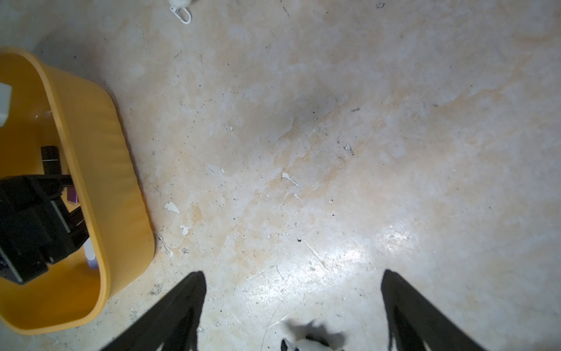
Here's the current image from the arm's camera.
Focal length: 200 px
From the camera, how far is the box at (121,182)?
Answer: Looking through the camera, the box at (121,182) is about 20.9 cm away.
Can you estimate how far the small cow toy at (309,340) is from the box at (121,182)?
Answer: The Euclidean distance from the box at (121,182) to the small cow toy at (309,340) measures 24.9 cm.
Estimate the camera's range to point (250,332).
Answer: Point (250,332) appears at a camera distance of 22.3 cm.
Determine the distance from point (250,332) to point (91,187).
Answer: The Euclidean distance from point (250,332) to point (91,187) measures 21.2 cm.
In this image, is the small cow toy at (309,340) over 30 cm away from the camera? (yes/no)
Answer: no
What distance separates point (299,157) from the camera?
Answer: Along the camera's viewing axis, point (299,157) is 19.6 cm out.
Identify the one closer to the camera: point (126,197) or point (388,117).
Answer: Out of point (126,197) and point (388,117), closest to the camera is point (388,117).
